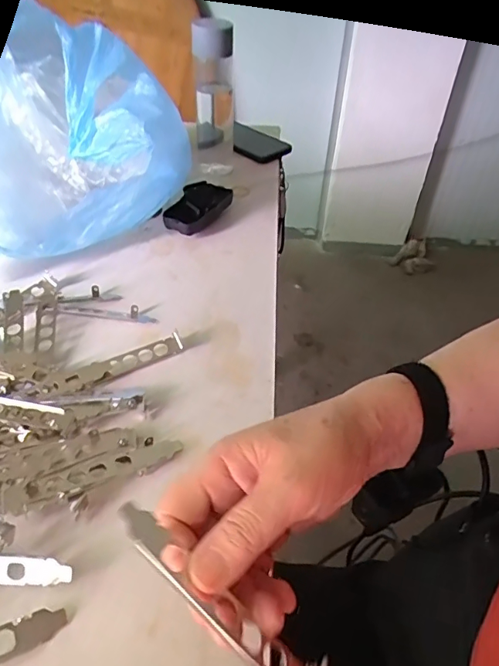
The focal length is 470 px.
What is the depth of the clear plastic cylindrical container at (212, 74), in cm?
69.0
